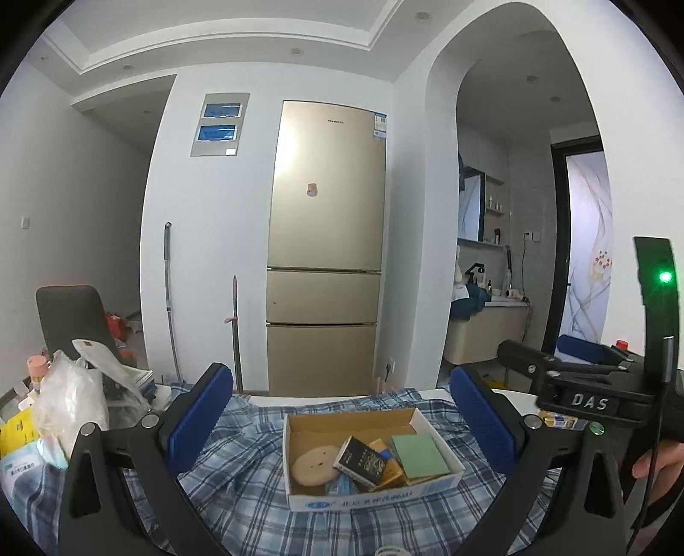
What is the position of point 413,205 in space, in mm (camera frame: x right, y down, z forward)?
(411, -477, 1420)

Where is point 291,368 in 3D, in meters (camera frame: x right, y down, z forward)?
(-0.236, 0.373, 1.183)

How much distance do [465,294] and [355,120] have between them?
113.7 centimetres

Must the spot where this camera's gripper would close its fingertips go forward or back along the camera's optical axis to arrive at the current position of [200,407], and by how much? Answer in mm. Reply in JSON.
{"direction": "back", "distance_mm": 56}

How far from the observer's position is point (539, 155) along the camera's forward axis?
1.532 m

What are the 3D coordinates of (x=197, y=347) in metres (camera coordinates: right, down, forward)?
(-0.965, 0.395, 1.533)

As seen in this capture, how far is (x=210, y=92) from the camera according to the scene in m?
1.277

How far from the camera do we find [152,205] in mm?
1326

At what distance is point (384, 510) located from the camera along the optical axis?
24.0 centimetres

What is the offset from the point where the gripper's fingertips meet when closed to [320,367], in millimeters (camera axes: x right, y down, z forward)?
(-103, 342, 1084)

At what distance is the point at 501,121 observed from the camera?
5.159 feet

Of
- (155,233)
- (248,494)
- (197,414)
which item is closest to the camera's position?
(197,414)

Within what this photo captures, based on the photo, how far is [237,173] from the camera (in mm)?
1443

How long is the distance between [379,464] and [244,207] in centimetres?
155.2

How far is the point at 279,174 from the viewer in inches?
41.15

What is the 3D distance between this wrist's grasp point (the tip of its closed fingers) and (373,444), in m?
0.294

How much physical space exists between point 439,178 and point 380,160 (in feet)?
1.302

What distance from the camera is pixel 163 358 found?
1.475 m

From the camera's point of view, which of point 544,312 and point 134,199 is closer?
point 544,312

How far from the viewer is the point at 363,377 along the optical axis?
50.26 inches

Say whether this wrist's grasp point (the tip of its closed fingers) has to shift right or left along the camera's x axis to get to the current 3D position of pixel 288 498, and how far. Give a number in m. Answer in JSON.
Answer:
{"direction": "left", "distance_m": 0.061}

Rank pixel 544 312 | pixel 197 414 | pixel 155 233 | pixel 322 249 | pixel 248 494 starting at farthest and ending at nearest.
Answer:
pixel 544 312
pixel 155 233
pixel 322 249
pixel 248 494
pixel 197 414

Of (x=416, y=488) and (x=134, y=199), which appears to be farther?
(x=134, y=199)

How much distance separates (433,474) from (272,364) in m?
0.992

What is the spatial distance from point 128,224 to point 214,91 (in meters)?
2.342

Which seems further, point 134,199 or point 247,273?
point 134,199

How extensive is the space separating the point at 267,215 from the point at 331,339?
0.863 metres
